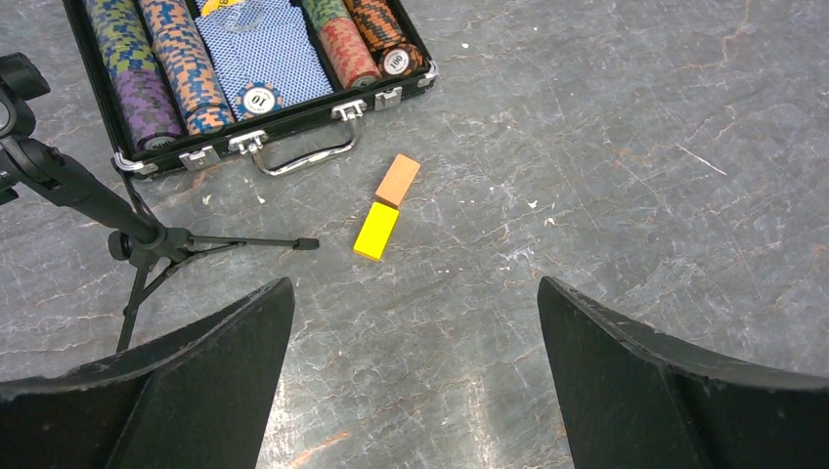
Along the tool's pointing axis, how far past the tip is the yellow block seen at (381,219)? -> 180 millimeters
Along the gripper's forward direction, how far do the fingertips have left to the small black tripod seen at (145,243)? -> 100 millimeters
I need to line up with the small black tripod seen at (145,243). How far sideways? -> 188 millimeters to the left
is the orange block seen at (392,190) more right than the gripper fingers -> no
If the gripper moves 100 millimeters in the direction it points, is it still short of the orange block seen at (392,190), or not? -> yes
